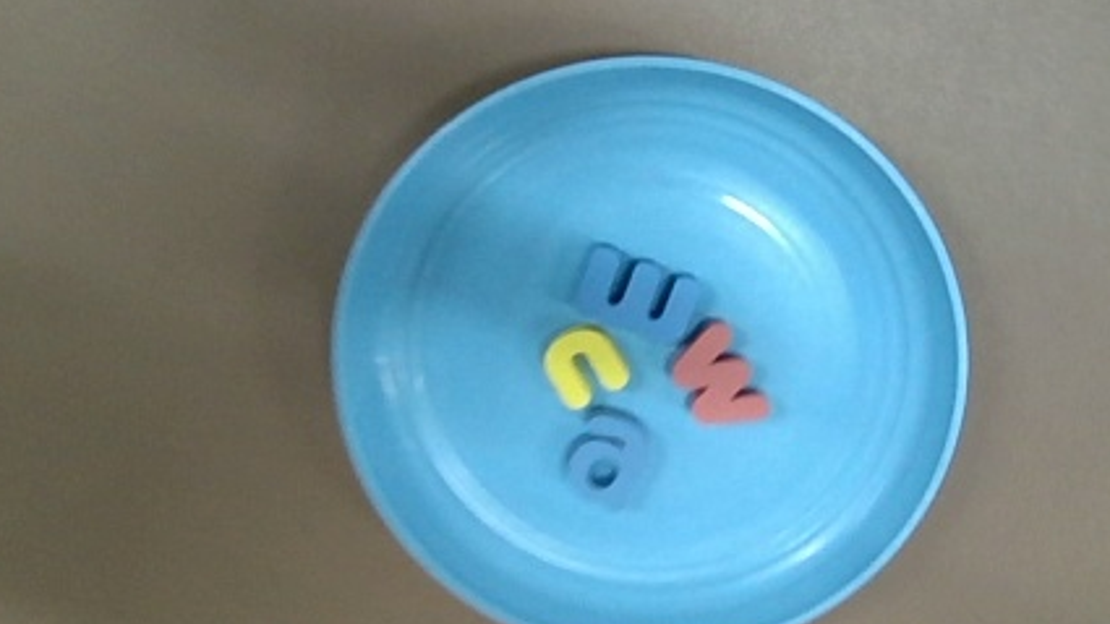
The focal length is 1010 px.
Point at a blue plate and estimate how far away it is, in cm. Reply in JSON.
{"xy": [635, 526], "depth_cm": 34.3}
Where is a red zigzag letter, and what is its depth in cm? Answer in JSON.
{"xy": [711, 372], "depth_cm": 32.6}
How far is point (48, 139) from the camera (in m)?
0.326
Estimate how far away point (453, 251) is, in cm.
32.0
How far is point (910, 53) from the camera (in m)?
0.309
